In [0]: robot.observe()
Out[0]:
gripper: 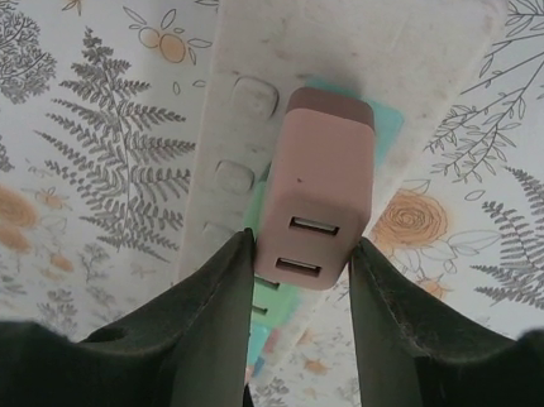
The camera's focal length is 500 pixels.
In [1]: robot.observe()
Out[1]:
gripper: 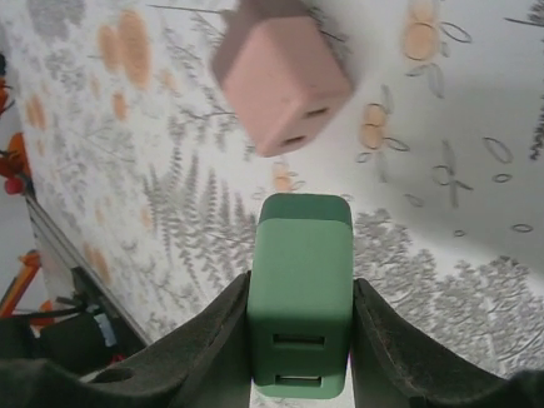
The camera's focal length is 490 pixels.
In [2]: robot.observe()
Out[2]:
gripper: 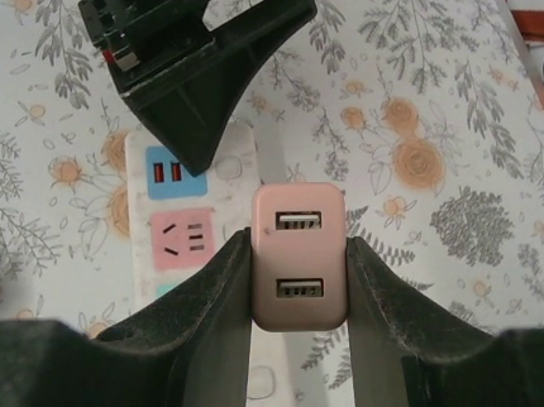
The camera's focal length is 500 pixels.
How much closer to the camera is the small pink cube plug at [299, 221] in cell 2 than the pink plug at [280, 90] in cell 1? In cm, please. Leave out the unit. 3.3
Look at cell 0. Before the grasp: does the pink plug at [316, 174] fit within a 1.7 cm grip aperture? No
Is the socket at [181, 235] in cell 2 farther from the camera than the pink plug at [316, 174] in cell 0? Yes
